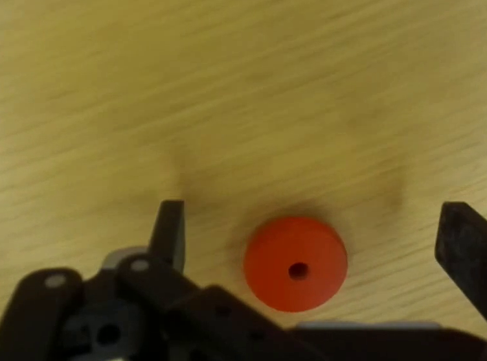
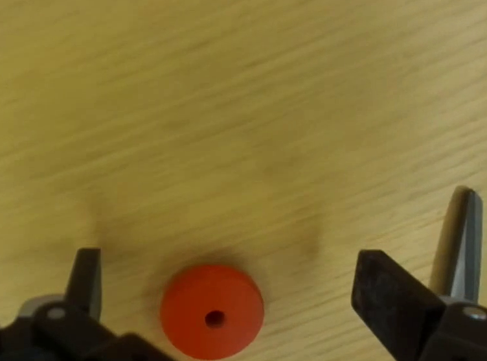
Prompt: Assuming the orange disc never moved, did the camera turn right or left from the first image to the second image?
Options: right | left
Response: right

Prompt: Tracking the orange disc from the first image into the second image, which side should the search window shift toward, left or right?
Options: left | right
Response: left

